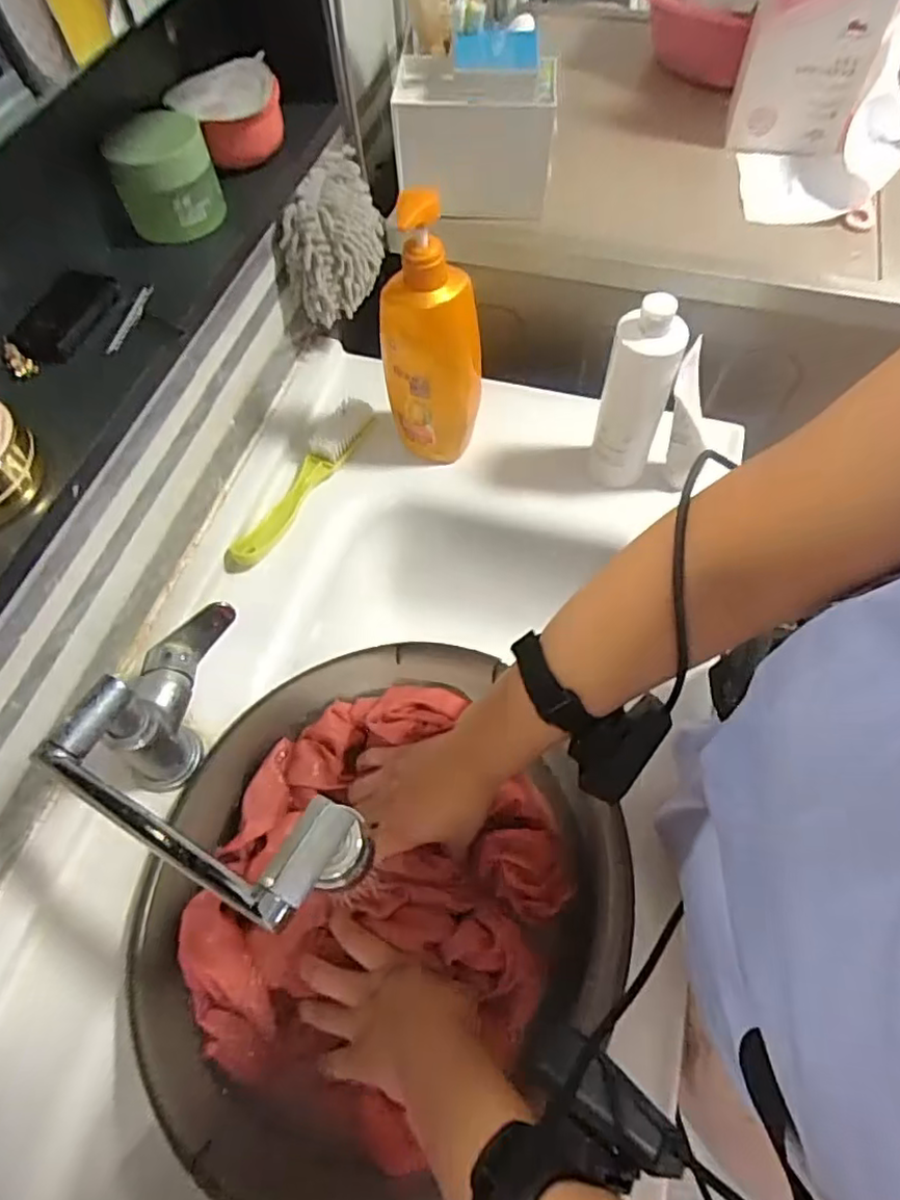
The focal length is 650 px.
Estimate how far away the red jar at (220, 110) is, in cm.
45.6
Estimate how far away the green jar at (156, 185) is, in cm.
42.4
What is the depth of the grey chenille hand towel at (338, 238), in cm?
67.8
